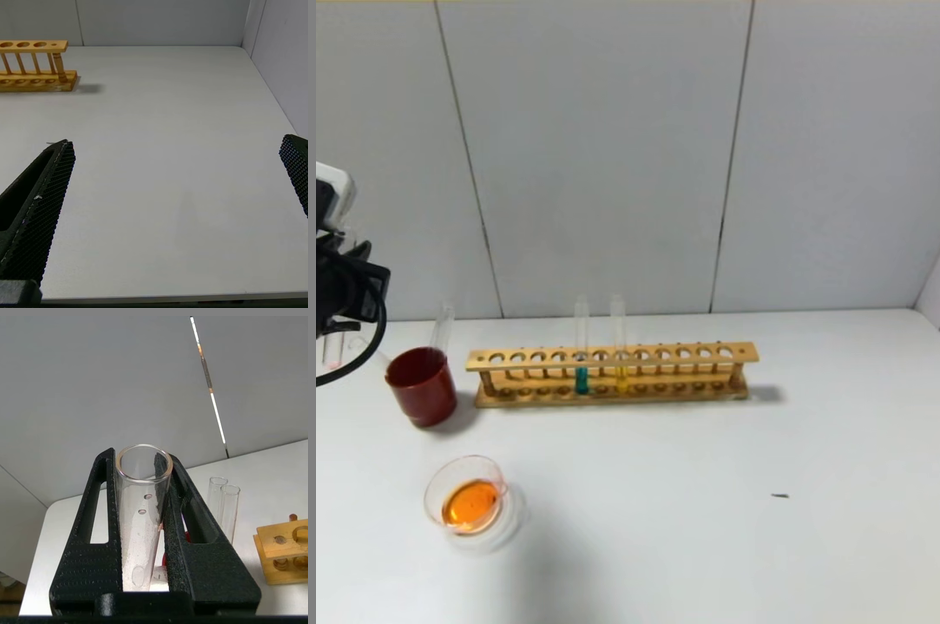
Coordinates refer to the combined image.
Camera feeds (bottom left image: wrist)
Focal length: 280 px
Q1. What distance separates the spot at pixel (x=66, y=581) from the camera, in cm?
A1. 6.9 centimetres

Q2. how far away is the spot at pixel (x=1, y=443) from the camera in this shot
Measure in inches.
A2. 18.7 inches

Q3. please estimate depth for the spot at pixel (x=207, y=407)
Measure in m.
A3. 0.429 metres

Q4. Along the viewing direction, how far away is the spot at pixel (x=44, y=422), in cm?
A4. 44.0 centimetres

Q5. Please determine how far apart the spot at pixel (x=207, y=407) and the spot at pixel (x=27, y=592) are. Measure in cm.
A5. 44.8 centimetres

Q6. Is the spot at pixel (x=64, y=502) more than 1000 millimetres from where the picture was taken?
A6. No

